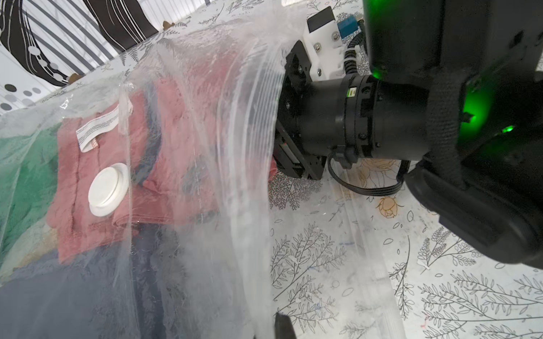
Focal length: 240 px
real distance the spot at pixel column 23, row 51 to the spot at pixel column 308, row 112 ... 45.1 centimetres.
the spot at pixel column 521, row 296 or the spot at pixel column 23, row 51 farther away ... The spot at pixel column 23, row 51.
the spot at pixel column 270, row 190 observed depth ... 25.4 centimetres.
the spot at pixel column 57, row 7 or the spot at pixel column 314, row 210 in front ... The spot at pixel column 314, row 210.
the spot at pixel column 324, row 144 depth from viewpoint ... 18.7 centimetres.
